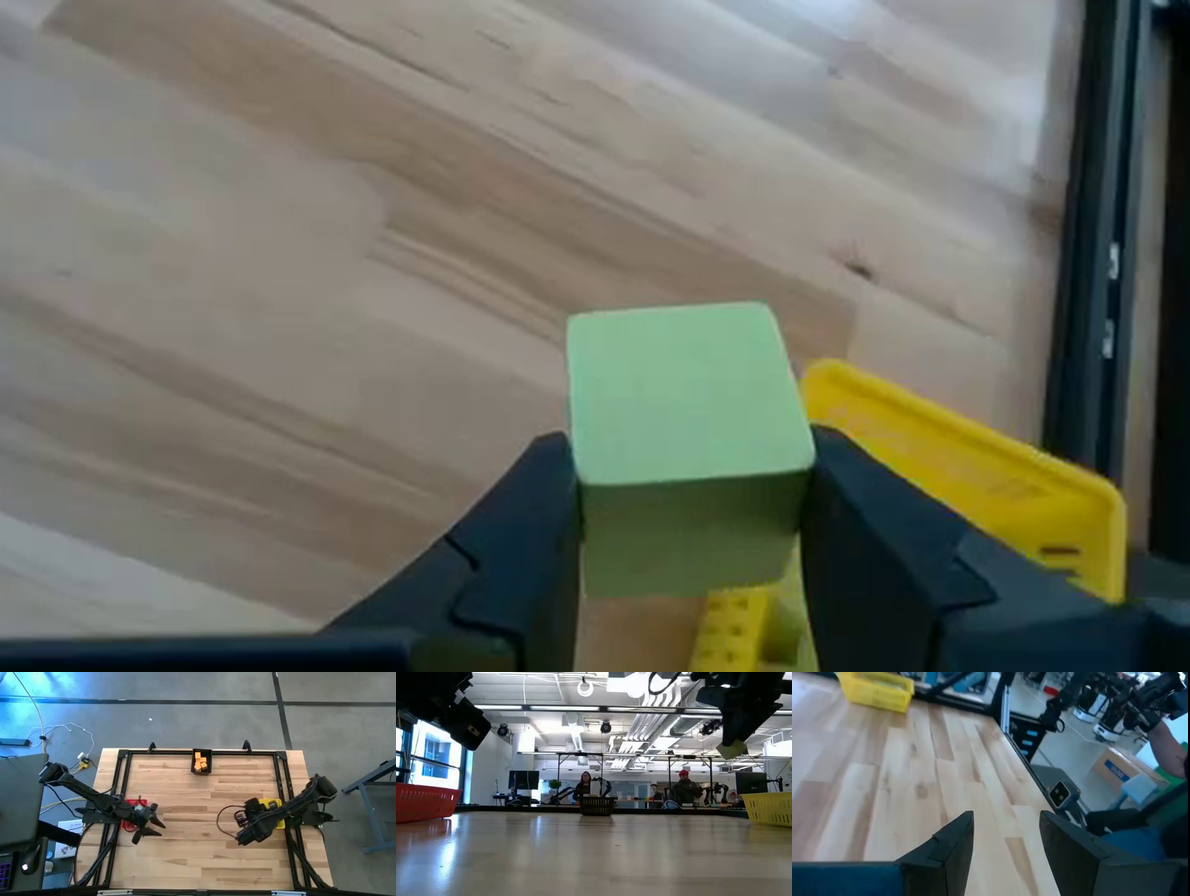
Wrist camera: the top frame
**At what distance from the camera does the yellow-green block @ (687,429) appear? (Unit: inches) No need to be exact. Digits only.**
4

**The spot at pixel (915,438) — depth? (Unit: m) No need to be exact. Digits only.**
0.24

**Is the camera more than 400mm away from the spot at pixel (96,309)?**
no

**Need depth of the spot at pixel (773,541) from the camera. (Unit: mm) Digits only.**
93

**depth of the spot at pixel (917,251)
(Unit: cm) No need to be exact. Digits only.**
32

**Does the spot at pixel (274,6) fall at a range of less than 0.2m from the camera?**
no

